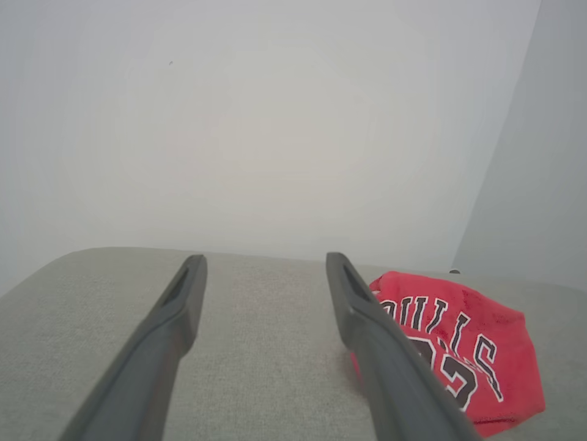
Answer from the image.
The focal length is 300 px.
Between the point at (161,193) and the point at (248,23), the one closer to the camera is the point at (248,23).
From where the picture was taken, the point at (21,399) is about 247 mm away.
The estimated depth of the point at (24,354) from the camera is 290 mm.
